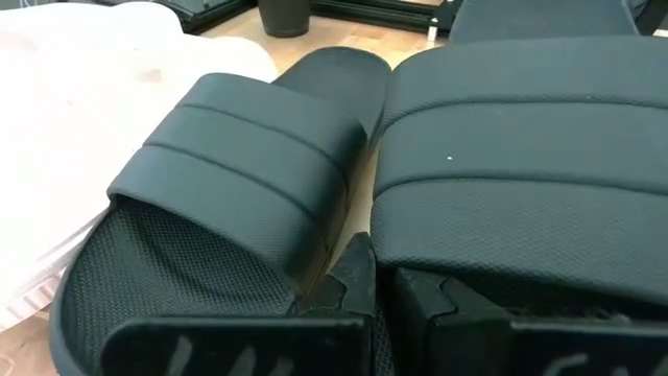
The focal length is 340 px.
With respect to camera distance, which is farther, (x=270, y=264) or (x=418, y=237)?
(x=270, y=264)

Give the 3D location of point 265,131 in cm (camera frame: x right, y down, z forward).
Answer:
(-2.8, -2.4, 13.1)

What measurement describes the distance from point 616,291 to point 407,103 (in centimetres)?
7.1

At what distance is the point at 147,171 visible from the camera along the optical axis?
0.12 metres

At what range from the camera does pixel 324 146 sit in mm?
133

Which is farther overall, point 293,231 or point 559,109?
point 293,231

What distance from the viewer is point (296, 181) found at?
122mm

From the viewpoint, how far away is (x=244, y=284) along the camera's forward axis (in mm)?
125

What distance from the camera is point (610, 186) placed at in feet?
0.25

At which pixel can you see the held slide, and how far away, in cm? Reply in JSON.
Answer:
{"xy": [523, 188], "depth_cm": 8.2}

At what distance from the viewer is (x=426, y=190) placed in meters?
0.09

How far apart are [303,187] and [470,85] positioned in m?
0.06

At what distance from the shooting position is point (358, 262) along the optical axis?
8.2 cm

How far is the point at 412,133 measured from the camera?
0.10 metres

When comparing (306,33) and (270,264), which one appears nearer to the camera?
(270,264)

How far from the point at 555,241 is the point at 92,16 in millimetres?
309

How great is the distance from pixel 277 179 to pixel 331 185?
0.02m

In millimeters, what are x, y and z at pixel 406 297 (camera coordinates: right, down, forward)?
(14, 21, 67)
